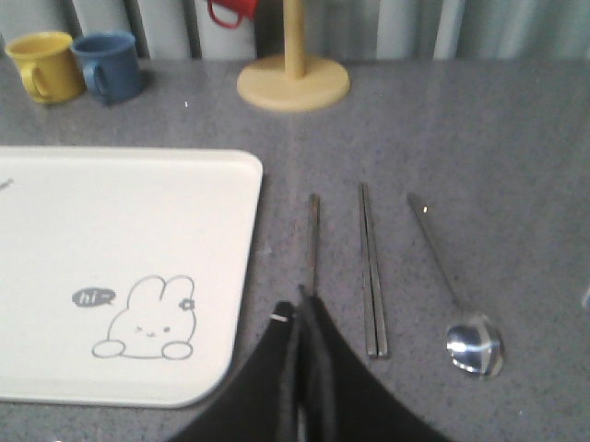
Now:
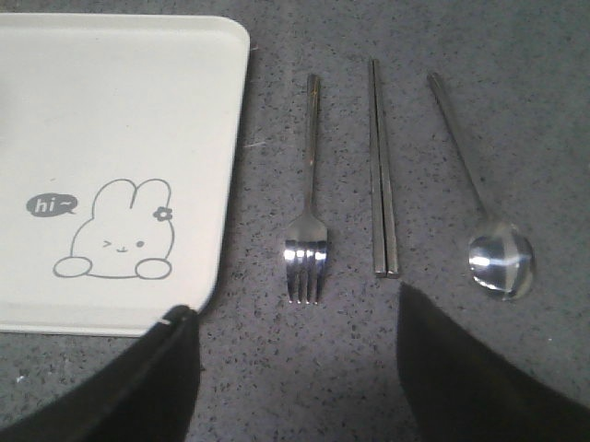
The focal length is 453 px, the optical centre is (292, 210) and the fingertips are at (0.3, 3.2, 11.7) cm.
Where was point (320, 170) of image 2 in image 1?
[319, 269]
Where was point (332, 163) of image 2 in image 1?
[330, 263]
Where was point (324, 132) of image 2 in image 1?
[323, 238]
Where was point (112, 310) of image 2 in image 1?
[141, 386]
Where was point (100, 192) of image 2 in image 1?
[135, 287]
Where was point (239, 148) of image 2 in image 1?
[252, 251]
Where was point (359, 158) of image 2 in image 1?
[352, 260]
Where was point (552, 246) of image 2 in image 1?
[518, 333]
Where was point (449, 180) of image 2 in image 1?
[428, 277]
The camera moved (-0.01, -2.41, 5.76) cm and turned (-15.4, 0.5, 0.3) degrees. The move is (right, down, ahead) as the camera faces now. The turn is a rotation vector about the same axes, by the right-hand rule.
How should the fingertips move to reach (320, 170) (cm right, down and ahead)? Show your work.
Match in image 1: (319, 269)
Lens distortion: small
With the camera's turn undone = (319, 269) rotated by (15.4, -0.5, -0.3) degrees = (315, 146)
Shift in y = 146 - 170 = -24 px
Pixels from centre = 146 - 210 = -64 px
Depth = (focal length × move down - pixels from centre × move ahead) / shift = (453 × (-2.41) - (-64) × 5.76) / (-24) = (-1091.73 - (-368.64)) / (-24) = -723.09 / (-24) = 30.1 cm
Right of the camera = (x - centre x) × depth / focal length = (320 - 292) × 30.1 / 453 = 1.9 cm
Down from the camera = (y - centre y) × depth / focal length = (170 - 210) × 30.1 / 453 = -2.7 cm
From the fingertips = (right, down, depth) - fingertips = (1.9, -2.7, 30.1) - (0.3, 3.2, 11.7) = (1.6, -5.9, 18.4) cm
Between the fingers? no
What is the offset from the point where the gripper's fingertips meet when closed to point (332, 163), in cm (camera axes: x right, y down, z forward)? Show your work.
Match in image 1: (330, 263)
Lens distortion: small
With the camera's turn undone = (330, 263) rotated by (15.4, -0.5, -0.3) degrees = (326, 140)
Shift in y = 140 - 163 = -23 px
Pixels from centre = 140 - 210 = -70 px
Depth = (focal length × move down - pixels from centre × move ahead) / shift = (453 × (-2.41) - (-70) × 5.76) / (-23) = (-1091.73 - (-403.2)) / (-23) = -688.53 / (-23) = 29.9 cm
Right of the camera = (x - centre x) × depth / focal length = (332 - 292) × 29.9 / 453 = 2.6 cm
Down from the camera = (y - centre y) × depth / focal length = (163 - 210) × 29.9 / 453 = -3.1 cm
From the fingertips = (right, down, depth) - fingertips = (2.6, -3.1, 29.9) - (0.3, 3.2, 11.7) = (2.3, -6.3, 18.2) cm
Between the fingers? no
